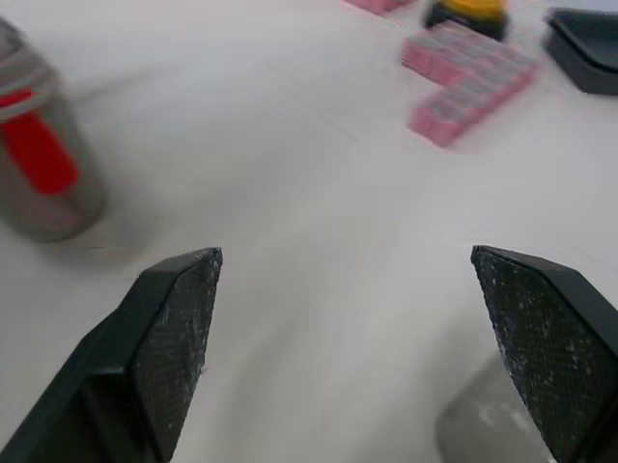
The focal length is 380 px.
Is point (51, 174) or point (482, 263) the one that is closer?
point (482, 263)

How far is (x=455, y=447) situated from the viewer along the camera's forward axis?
127mm

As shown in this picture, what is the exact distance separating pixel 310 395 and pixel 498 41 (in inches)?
14.22

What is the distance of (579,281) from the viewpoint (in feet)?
0.237

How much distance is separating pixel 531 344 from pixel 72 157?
0.196 m

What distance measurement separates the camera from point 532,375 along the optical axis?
0.076 m

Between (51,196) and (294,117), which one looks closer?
(51,196)

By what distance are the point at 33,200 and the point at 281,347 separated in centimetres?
13.3

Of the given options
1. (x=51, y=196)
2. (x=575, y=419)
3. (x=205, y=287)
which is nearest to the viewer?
(x=575, y=419)

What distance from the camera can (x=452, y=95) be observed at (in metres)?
0.281

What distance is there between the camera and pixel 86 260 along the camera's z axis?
185 mm

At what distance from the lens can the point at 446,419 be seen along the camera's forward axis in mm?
132

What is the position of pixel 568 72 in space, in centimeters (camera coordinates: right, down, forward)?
(22.5, -14.0, 32.6)

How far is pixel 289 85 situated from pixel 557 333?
289mm

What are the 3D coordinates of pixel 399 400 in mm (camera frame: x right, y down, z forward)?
(31, 60, 134)

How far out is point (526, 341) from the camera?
0.078 meters

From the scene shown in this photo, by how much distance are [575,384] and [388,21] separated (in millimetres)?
430

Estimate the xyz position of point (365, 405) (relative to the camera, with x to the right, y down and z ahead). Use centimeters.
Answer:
(1.9, 6.1, 13.3)

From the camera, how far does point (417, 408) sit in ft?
0.441

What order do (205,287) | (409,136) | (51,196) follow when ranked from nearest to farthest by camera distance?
(205,287), (51,196), (409,136)

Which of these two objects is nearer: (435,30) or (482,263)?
(482,263)

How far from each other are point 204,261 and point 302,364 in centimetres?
6.8

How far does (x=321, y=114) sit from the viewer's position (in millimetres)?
282
